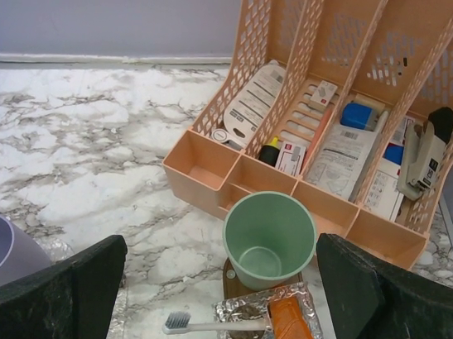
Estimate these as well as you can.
Seen from the camera, which direction should I sweep my arm to get from the stapler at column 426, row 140 over to the mint green cup at column 270, row 233: right or left?
Answer: Left
To carry the lilac cup at column 11, row 262 over to the mint green cup at column 270, row 233, should the arm head toward the left side of the frame?
Answer: No
Which border of the frame, left or right, lies nearest the stapler?
Answer: Right
If the gripper must move away from the lilac cup at column 11, row 262, should it shift left or right in this view?
Answer: Right
